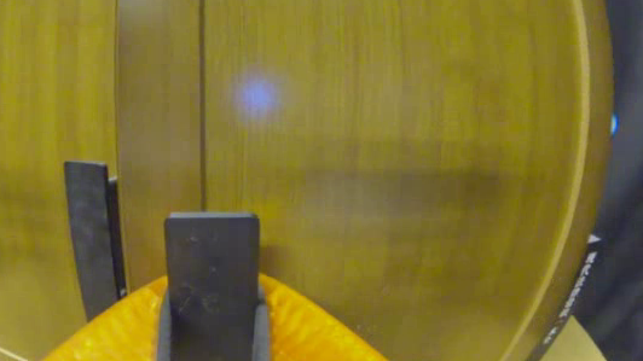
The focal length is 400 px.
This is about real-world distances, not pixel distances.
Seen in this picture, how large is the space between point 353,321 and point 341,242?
5.1 cm

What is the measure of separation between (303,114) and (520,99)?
10.5 cm

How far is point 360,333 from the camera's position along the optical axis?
0.183 m

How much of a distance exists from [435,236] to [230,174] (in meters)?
0.098

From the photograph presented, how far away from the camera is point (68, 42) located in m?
0.202

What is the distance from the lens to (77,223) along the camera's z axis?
7.84 inches

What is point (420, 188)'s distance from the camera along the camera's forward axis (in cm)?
16.6

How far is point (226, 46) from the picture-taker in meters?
0.134

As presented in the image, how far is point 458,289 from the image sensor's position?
0.614 ft

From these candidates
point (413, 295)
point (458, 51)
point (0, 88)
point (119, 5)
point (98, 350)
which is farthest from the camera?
point (0, 88)

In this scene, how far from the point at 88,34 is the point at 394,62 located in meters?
0.194

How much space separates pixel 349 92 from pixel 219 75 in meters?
0.051

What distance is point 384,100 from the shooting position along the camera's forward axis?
0.152 meters

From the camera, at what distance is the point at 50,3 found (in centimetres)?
19.3

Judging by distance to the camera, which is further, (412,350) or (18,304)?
(18,304)

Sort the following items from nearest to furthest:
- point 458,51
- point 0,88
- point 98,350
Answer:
point 98,350
point 458,51
point 0,88

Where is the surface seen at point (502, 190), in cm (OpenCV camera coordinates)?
(8.9, 0.8, 17.6)

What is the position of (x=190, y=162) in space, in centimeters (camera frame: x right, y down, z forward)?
(-5.0, -0.7, 14.2)

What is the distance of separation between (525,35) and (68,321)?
0.402 metres

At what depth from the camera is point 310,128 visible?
0.149 metres

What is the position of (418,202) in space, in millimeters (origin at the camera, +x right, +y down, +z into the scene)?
(43, 12, 167)

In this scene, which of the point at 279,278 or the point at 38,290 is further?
the point at 38,290

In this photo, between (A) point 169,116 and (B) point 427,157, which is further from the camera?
(B) point 427,157
